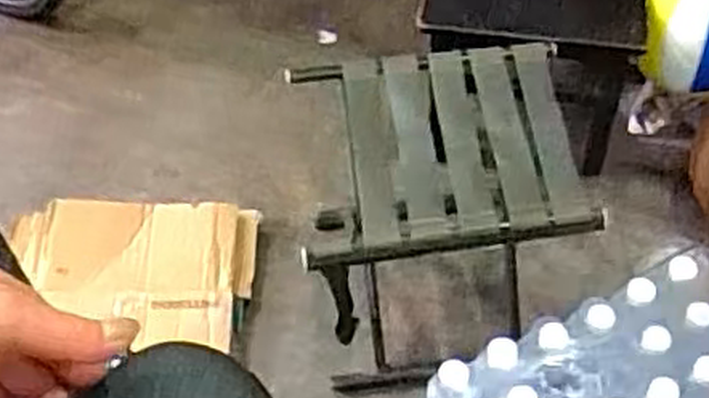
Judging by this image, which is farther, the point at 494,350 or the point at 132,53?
the point at 132,53

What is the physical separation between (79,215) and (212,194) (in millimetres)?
198

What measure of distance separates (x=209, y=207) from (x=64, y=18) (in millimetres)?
559

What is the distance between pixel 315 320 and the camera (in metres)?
1.335

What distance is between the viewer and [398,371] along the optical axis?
1278 millimetres

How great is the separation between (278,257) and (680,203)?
62.9 centimetres

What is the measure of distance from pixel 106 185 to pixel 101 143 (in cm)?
7.8

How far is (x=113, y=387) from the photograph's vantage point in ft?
1.498

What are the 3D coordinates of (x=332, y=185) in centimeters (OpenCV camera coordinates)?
(-3.3, -2.1, 147.9)

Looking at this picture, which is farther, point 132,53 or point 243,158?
point 132,53

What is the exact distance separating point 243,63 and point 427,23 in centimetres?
46.6

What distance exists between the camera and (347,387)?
128.0 centimetres

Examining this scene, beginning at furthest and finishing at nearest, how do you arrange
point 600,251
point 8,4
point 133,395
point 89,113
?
point 8,4 > point 89,113 > point 600,251 > point 133,395

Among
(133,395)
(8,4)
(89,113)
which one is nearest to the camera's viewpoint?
(133,395)

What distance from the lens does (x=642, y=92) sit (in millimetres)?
1556

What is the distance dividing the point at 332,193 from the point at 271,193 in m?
0.095

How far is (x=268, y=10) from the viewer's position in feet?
5.592

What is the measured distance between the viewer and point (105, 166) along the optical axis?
5.044ft

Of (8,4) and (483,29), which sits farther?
(8,4)

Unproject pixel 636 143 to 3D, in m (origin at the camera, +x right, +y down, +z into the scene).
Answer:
(0.465, -0.092, 1.501)

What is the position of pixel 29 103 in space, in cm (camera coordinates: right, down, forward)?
(-54.1, -15.9, 161.9)

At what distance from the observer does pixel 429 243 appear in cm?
100.7

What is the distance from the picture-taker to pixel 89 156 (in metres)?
1.553
